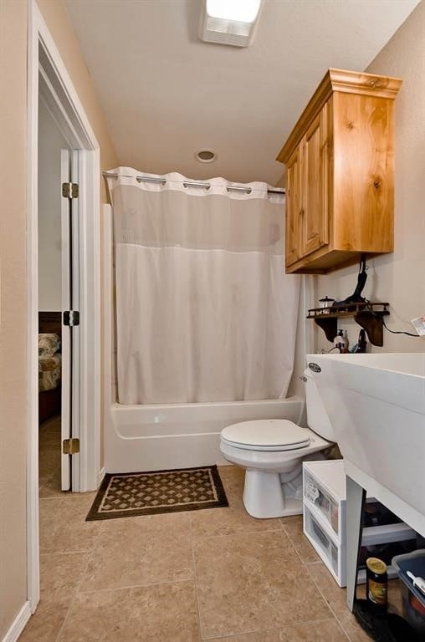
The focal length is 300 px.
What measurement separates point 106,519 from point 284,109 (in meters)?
2.55

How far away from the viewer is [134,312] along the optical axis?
209 cm

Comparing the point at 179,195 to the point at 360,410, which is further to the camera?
the point at 179,195

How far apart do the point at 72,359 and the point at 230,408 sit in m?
1.08

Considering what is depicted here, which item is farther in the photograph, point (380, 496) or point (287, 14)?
point (287, 14)

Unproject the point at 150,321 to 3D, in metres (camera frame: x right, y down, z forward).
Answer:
(-0.43, 0.00, 2.11)

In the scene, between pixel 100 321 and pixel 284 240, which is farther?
pixel 284 240

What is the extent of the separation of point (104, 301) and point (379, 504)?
1769 millimetres

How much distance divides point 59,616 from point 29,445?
1.93 ft

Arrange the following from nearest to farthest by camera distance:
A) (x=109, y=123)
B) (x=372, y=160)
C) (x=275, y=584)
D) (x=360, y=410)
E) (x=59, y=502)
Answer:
(x=360, y=410)
(x=275, y=584)
(x=372, y=160)
(x=59, y=502)
(x=109, y=123)

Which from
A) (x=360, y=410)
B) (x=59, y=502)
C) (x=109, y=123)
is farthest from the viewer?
(x=109, y=123)

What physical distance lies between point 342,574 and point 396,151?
1.77m

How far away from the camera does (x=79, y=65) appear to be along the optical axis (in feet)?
4.88

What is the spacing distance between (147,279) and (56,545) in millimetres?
1512

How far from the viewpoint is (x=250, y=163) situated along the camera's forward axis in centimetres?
248

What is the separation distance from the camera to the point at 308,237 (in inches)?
64.8

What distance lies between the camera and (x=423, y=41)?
4.10ft

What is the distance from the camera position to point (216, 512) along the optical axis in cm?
158

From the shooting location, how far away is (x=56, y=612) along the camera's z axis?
3.35 feet

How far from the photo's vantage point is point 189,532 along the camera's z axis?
1427 millimetres

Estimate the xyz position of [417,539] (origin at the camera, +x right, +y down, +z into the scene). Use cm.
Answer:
(79, 84, 117)

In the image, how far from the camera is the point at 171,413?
204cm

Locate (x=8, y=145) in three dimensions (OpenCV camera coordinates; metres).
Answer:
(-0.59, -0.51, 0.87)
